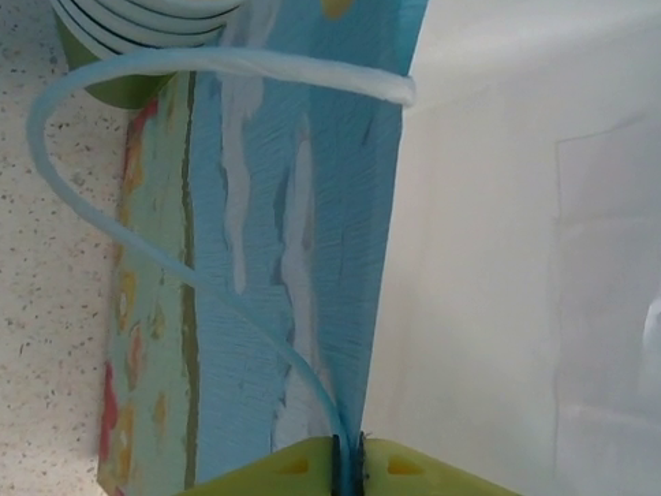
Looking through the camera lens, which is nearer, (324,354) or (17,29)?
(324,354)

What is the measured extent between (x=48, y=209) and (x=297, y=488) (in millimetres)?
299

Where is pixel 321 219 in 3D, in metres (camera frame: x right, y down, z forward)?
(-0.002, -0.006, 0.115)

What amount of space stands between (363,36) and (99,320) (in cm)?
27.2

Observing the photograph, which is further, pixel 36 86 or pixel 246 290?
pixel 36 86

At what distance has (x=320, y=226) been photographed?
0.12 m

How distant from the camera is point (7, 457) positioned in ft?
0.97

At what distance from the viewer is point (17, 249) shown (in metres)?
0.31

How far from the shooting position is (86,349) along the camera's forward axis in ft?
1.04

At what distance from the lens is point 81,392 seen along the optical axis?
1.033ft

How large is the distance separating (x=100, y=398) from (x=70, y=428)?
23 millimetres

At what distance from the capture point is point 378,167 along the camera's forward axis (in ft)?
0.33

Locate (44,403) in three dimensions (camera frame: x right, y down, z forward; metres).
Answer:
(-0.167, 0.091, 0.307)

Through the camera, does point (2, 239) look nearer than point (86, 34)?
No

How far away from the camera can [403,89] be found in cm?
9.5

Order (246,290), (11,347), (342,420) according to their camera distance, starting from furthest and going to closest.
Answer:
(11,347) > (246,290) > (342,420)

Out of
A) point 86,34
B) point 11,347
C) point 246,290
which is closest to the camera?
point 246,290

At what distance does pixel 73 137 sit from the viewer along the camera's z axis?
1.062ft

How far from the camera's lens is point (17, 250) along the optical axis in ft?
1.00

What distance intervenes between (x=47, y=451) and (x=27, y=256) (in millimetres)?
114

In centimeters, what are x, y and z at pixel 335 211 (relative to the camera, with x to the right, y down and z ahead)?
(0.1, -0.8, 11.0)

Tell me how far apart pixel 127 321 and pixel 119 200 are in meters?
0.08

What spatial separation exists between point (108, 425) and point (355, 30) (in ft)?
0.90
